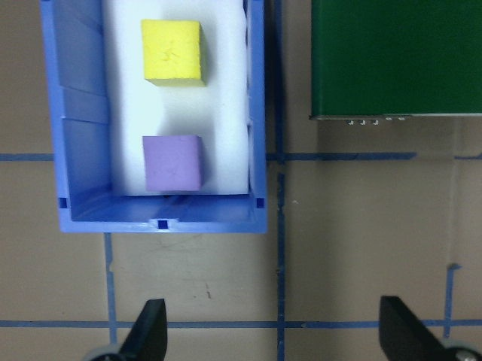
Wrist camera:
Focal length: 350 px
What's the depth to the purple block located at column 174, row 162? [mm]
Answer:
378 millimeters
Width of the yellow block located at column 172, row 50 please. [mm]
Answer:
60 millimeters
